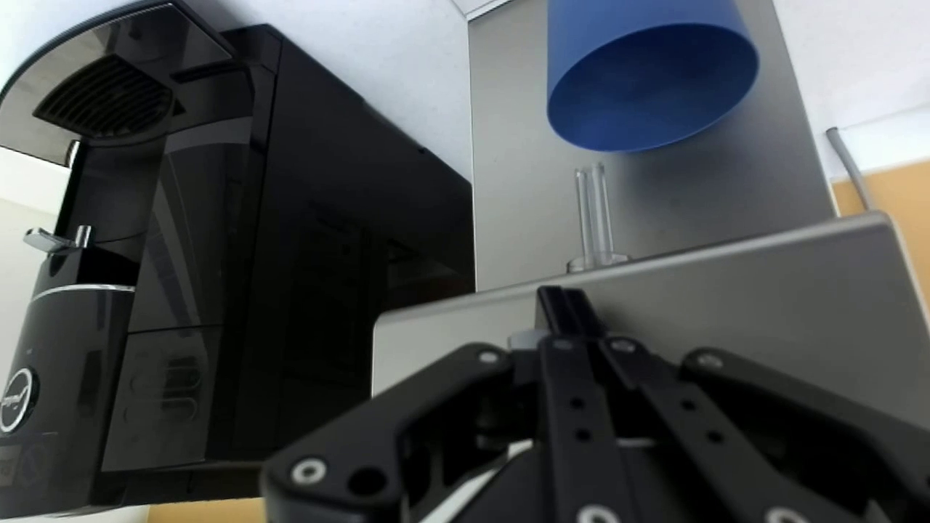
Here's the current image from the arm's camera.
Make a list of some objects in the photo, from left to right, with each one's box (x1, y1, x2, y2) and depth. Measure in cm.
1. black coffee machine: [0, 1, 474, 518], 34.6 cm
2. blue plastic cup: [547, 0, 759, 152], 26.0 cm
3. gray cable: [826, 127, 876, 210], 55.5 cm

